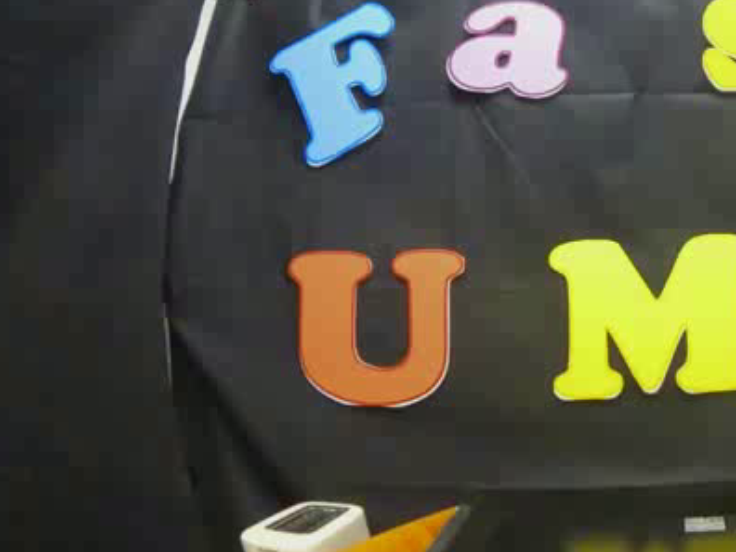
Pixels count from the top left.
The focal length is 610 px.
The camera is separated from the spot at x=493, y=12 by 99.6 centimeters.
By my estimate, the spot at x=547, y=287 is 88.5 centimeters from the camera.
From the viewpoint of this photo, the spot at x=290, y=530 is 76.7 centimeters away.
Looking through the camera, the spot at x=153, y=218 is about 105.0 centimeters away.
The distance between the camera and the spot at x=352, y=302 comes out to 99.6 centimeters.
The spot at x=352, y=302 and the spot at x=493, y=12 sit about 64.3 centimeters from each other.
